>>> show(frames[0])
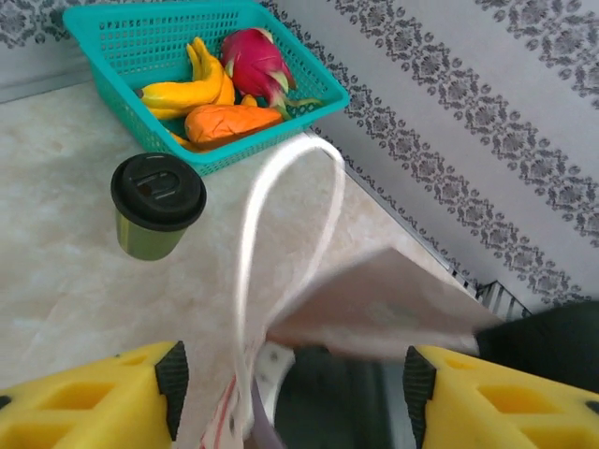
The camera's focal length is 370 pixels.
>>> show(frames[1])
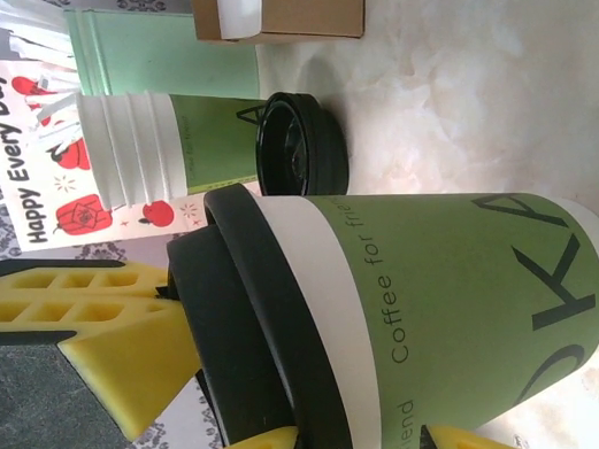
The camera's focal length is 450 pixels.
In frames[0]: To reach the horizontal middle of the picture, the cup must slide right.
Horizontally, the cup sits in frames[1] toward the right.
